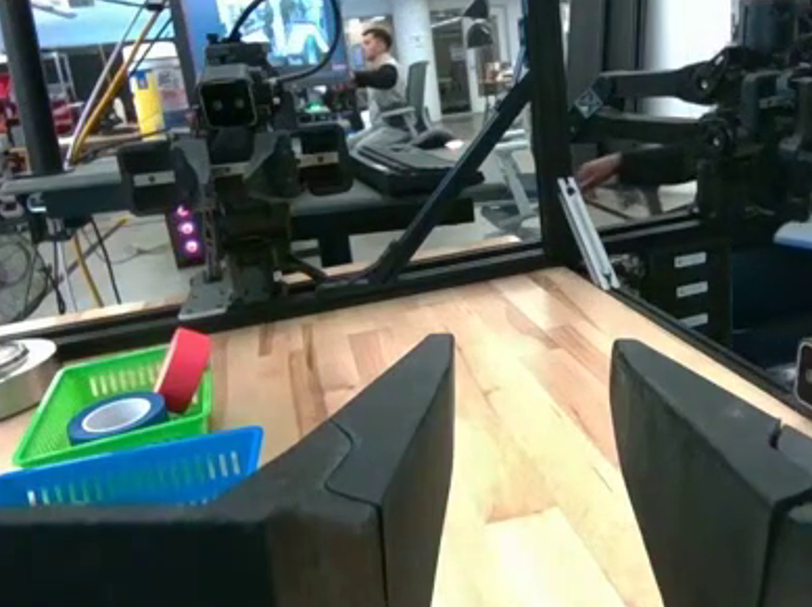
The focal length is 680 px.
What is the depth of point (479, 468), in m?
0.395
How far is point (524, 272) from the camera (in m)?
0.727
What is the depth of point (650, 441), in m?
0.087
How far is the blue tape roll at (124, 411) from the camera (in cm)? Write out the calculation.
Actual size ≈ 6.2 cm
Opposite edges: (70, 426), (163, 403)
Apparent size = √((163 - 70)² + (426 - 403)²) = 96 px
Depth = focal length · actual size / apparent size = 680 · 6.2 / 96 = 43.9 cm
